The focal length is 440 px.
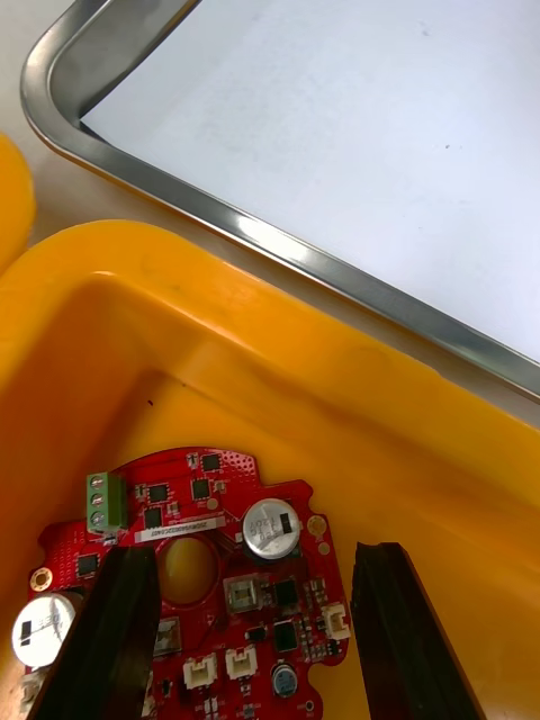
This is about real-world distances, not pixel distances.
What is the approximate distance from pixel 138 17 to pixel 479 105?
0.511ft

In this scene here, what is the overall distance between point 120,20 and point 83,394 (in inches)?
6.05

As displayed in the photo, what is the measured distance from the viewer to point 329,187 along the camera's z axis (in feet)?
0.602

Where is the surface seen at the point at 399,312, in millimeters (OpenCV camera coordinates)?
(43, -11, 136)

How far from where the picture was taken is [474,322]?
6.66 inches

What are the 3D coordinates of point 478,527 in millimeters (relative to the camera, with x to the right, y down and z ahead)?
(65, 52, 129)

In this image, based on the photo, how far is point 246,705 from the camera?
4.63 inches

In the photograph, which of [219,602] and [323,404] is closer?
[323,404]

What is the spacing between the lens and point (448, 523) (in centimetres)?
14.4

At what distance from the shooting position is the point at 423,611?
8.4 cm

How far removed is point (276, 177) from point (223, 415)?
101 millimetres

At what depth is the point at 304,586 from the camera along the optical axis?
131 millimetres

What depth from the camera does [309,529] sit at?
139mm

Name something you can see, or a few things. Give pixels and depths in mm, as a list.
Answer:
- board (218,563): 134 mm

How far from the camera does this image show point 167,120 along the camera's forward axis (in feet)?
0.617

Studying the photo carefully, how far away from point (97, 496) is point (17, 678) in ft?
0.189

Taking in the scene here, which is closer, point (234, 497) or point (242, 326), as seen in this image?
point (242, 326)

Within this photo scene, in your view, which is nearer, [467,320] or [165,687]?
[165,687]
